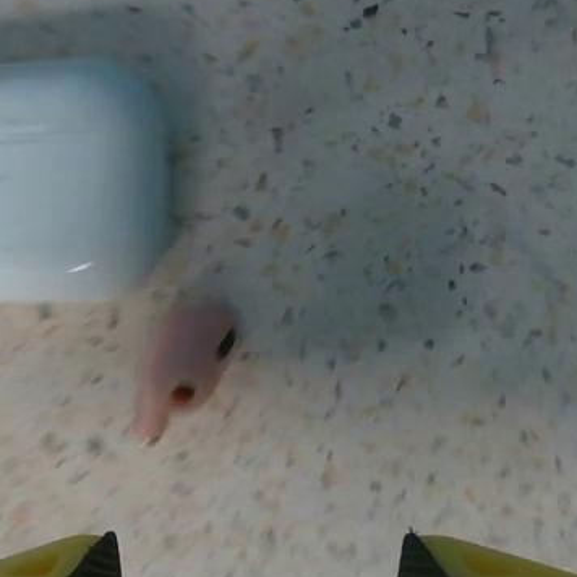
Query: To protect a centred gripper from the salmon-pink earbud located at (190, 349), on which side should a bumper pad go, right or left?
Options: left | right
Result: left
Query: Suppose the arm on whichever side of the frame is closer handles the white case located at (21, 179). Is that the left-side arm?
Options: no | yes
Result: yes
